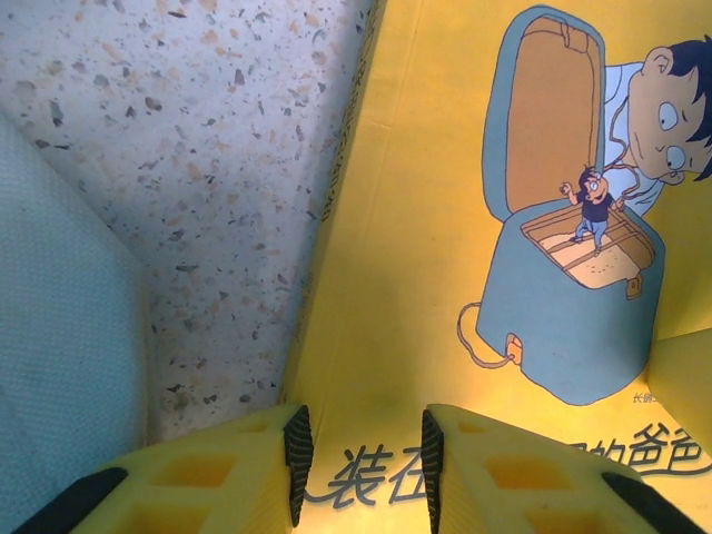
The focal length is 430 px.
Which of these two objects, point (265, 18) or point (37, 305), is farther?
point (265, 18)

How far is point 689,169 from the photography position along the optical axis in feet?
0.401

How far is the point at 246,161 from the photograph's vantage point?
0.097 metres

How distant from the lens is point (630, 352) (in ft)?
0.396

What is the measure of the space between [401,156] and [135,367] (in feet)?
0.220

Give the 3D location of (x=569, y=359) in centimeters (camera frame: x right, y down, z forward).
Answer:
(5.7, 2.5, 11.4)

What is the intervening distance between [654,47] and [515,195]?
0.191 feet

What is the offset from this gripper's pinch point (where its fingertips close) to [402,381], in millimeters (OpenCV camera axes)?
(9, -8, 6)

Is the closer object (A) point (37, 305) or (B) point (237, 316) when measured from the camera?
(A) point (37, 305)

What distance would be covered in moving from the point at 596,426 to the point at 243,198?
11.2 cm

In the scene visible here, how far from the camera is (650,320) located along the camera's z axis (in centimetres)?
12.2

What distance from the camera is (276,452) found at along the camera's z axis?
2.73 inches

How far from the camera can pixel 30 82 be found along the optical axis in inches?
3.26

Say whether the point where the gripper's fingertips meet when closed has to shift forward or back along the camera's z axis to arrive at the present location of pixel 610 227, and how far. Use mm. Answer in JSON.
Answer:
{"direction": "forward", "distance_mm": 22}

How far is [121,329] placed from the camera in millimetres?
73

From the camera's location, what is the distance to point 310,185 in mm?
103

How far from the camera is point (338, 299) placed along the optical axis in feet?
0.308

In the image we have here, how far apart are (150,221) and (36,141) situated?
2.5 cm

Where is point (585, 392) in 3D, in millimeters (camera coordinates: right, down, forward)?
(63, 34, 117)

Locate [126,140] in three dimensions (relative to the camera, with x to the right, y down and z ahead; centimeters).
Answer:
(-4.8, -2.6, 8.9)

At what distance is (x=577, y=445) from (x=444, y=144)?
8.9cm

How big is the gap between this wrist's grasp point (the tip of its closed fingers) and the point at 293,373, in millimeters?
19

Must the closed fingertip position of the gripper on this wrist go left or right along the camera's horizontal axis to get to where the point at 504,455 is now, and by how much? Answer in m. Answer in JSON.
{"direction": "right", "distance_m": 0.022}

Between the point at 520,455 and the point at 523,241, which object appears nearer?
the point at 520,455

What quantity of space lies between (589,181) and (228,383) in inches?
4.05
